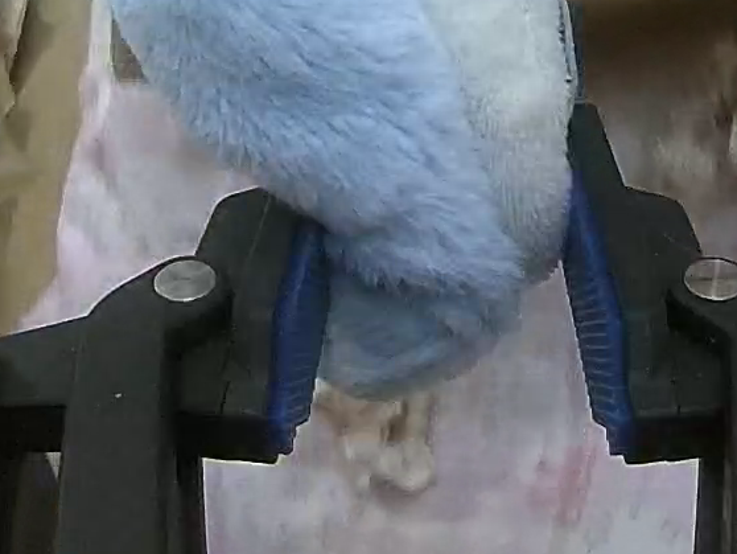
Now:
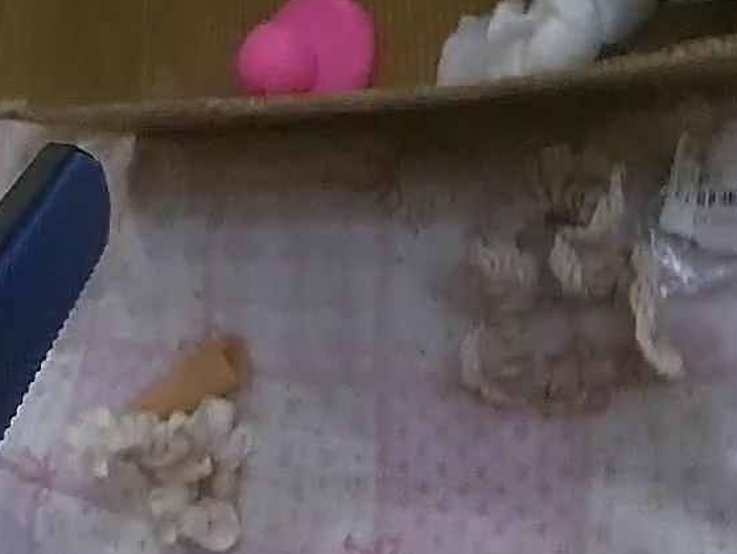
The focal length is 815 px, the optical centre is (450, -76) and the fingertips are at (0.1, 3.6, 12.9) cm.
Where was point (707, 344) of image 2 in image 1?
out of view
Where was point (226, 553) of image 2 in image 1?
[420, 491]
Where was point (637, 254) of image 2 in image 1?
out of view
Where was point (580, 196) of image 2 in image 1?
out of view
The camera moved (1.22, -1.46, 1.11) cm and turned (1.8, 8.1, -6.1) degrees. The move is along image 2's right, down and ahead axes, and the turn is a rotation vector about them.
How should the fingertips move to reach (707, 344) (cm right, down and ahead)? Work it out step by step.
In image 1: out of view, so can't triangulate
Estimated depth ≈ 18.3 cm
Right of the camera ≈ 6.6 cm
Down from the camera ≈ 10.9 cm
Offset = (right, down, depth) - fingertips = (6.6, 10.9, 18.3) - (0.1, 3.6, 12.9) = (6.5, 7.3, 5.4) cm
Would the fingertips close on that exact spot? no
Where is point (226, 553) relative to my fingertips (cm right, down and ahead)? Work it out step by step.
In image 1: (420, 491)
Lens distortion: too large to triangulate
Estimated depth ≈ 19.4 cm
Right of the camera ≈ -7.1 cm
Down from the camera ≈ 20.0 cm
Offset = (right, down, depth) - fingertips = (-7.1, 20.0, 19.4) - (0.1, 3.6, 12.9) = (-7.2, 16.4, 6.5) cm
Would the fingertips close on that exact spot? no
